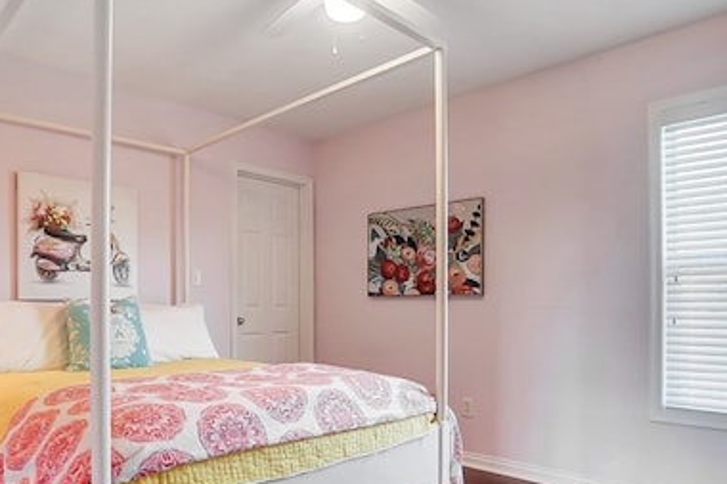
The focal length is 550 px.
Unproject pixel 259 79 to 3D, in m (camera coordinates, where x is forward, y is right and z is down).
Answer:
(3.47, -0.66, -0.98)

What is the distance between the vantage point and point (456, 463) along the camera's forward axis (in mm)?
2308

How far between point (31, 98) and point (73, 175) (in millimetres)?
461

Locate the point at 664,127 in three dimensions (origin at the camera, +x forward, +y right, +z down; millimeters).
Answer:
(3115, 1512, -562)

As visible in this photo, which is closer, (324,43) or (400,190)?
(324,43)

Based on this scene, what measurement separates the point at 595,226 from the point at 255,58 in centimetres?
212

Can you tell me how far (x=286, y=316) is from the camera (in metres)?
4.45

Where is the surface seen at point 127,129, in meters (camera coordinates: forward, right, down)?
(3.50, -1.53, -0.72)

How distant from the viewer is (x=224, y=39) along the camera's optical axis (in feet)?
9.61

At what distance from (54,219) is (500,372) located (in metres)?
2.85

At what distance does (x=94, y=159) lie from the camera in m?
1.29

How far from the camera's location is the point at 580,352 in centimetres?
324

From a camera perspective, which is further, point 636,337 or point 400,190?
point 400,190

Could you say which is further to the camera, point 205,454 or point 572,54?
point 572,54

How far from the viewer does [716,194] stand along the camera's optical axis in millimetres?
2971

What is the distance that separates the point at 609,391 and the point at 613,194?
3.53 feet

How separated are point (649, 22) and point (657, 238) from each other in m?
1.06

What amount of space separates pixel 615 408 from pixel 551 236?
3.36ft

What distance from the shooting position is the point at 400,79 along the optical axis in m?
3.62

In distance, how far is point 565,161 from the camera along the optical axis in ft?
11.2

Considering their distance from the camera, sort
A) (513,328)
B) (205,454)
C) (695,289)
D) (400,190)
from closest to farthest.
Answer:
(205,454) → (695,289) → (513,328) → (400,190)

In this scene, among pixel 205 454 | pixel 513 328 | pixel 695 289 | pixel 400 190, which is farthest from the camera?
pixel 400 190

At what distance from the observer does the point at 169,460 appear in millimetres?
1320
